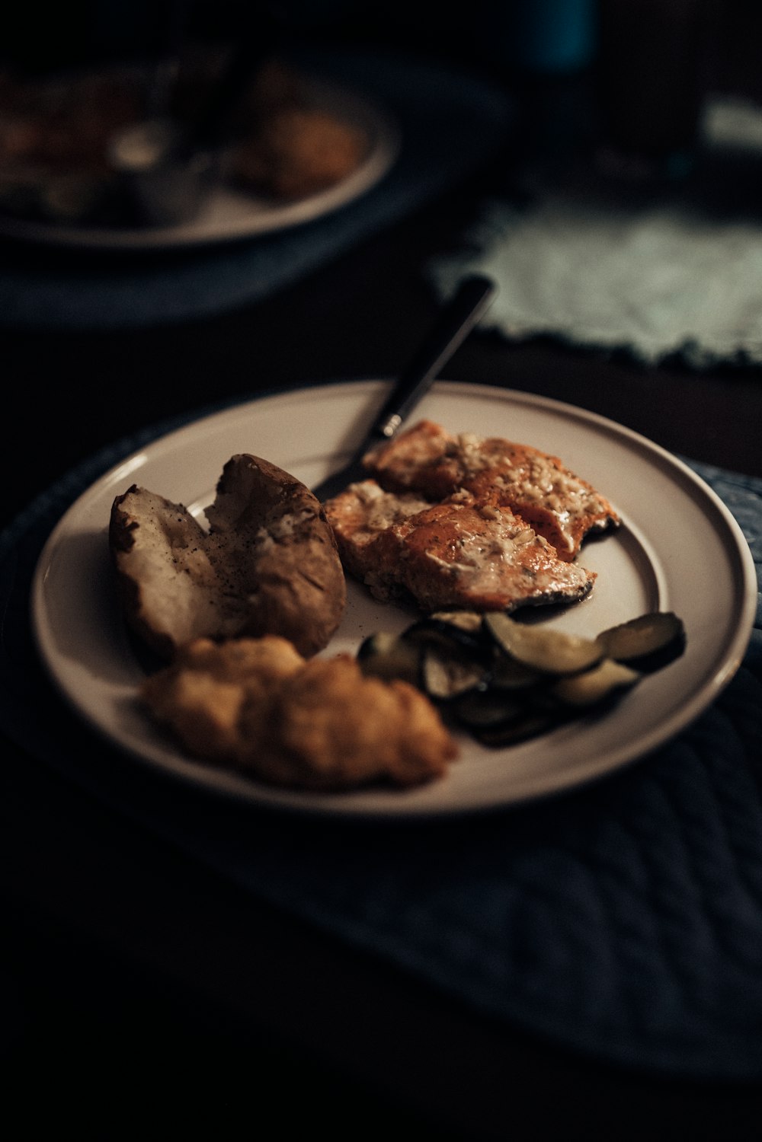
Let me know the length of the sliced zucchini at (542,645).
4.0 centimeters
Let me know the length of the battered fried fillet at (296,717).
10.1 centimeters
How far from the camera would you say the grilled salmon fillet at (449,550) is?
52.8 centimeters
